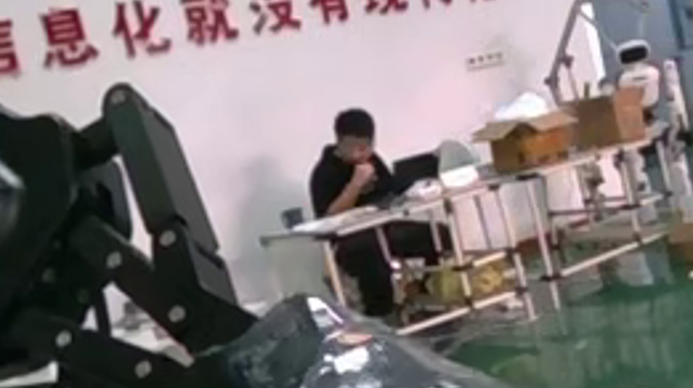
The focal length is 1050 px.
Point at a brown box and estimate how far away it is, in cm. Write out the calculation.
Pixel: (521, 144)
Edges: (492, 149), (572, 133)
Apparent span = sqrt((572 - 492)^2 + (149 - 133)^2) = 82 px
True span: about 39.4 cm
Distance = focal length * true span / apparent span = 1050 * 39.4 / 82 = 504.5 cm
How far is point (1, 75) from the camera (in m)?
4.675
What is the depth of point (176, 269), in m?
0.294
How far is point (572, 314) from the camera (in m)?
4.810
